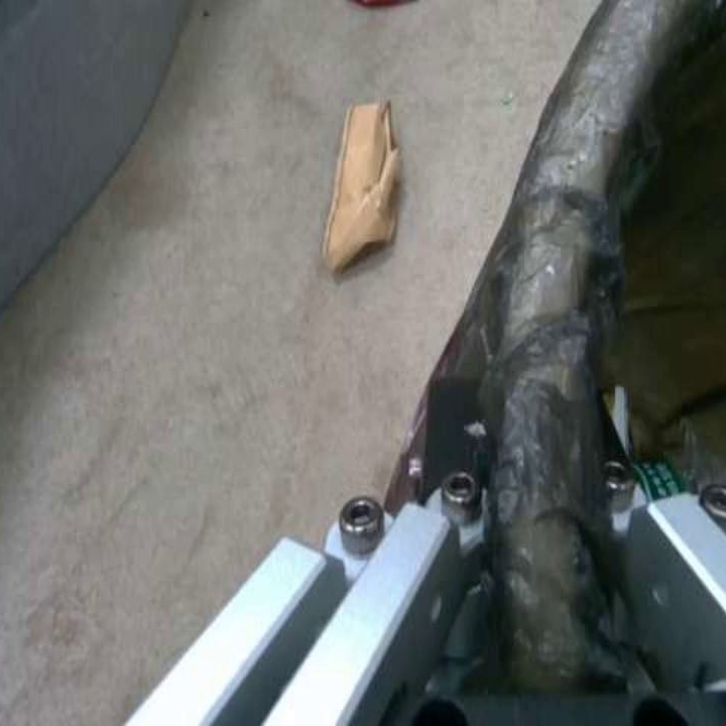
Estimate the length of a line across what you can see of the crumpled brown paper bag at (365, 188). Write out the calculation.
True size ≈ 7.6 cm
Endpoints: (335, 183), (396, 194)
Apparent size = √((396 - 335)² + (194 - 183)²) = 62 px
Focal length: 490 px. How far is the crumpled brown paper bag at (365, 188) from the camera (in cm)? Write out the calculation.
Depth = focal length · true size / apparent size = 490 · 7.6 / 62 = 60.1 cm
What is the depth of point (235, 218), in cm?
61.8
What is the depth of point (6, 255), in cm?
54.6
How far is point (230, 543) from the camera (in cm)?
46.0
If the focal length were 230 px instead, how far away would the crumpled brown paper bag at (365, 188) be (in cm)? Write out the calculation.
Depth = focal length · true size / apparent size = 230 · 7.6 / 62 = 28.2 cm
